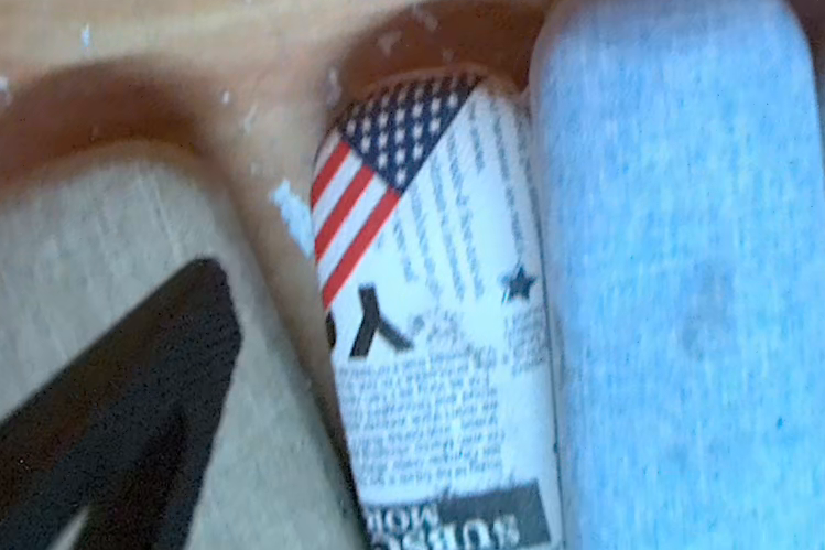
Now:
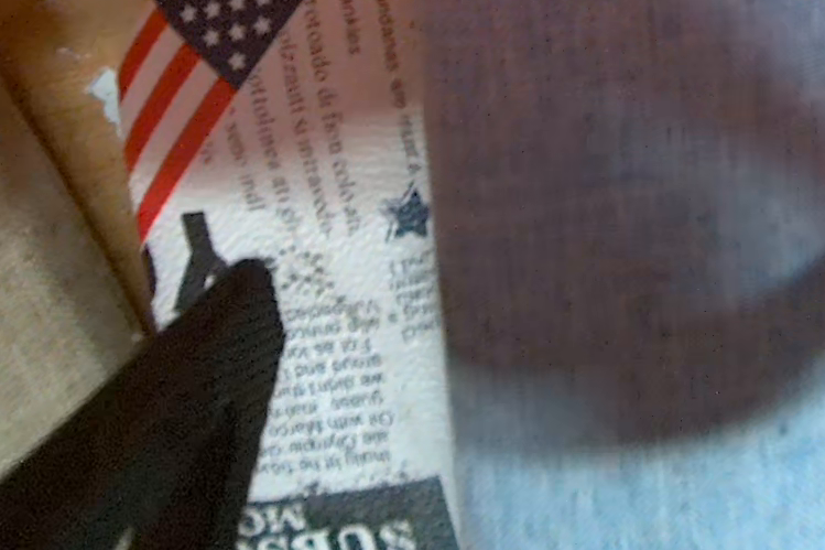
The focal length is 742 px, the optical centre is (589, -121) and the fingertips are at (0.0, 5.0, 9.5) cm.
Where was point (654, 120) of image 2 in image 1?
[691, 214]
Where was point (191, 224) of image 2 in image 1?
[364, 294]
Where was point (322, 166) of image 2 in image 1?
[458, 251]
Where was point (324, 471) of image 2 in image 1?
[454, 478]
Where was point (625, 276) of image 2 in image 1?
[675, 318]
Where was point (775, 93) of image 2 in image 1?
[767, 196]
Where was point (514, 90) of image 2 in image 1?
[605, 199]
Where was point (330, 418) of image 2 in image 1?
[460, 437]
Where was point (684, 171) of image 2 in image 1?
[711, 247]
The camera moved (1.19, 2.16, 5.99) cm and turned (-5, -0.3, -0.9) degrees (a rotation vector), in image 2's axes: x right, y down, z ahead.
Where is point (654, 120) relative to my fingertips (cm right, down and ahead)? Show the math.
Match in image 1: (691, 214)
Lens distortion: small
Without the rotation = (691, 214) rotated by (5, 0.3, 0.9) degrees = (687, 141)
Shift in x = 687 - 654 = 33 px
Pixels from centre = 687 - 589 = 98 px
Depth = (focal length * move right - pixels from centre * move ahead) / shift = (742 * 1.19 - 98 * 5.99) / 33 = (882.98 - 587.02) / 33 = 295.96 / 33 = 9.0 cm
Right of the camera ≈ 0.8 cm
Down from the camera ≈ 2.7 cm
Offset = (right, down, depth) - fingertips = (0.8, 2.7, 9.0) - (0.0, 5.0, 9.5) = (0.8, -2.3, -0.5) cm
Between the fingers? no
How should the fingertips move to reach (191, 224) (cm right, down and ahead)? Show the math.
Match in image 1: (364, 294)
Lens distortion: small
Without the rotation = (364, 294) rotated by (5, 0.3, 0.9) degrees = (372, 209)
Shift in x = 372 - 191 = 181 px
Pixels from centre = 372 - 589 = -217 px
Depth = (focal length * move right - pixels from centre * move ahead) / shift = (742 * 1.19 - (-217) * 5.99) / 181 = (882.98 - (-1299.83)) / 181 = 2182.81 / 181 = 12.1 cm
Right of the camera ≈ -6.6 cm
Down from the camera ≈ 5.2 cm
Offset = (right, down, depth) - fingertips = (-6.6, 5.2, 12.1) - (0.0, 5.0, 9.5) = (-6.6, 0.2, 2.6) cm
Between the fingers? no
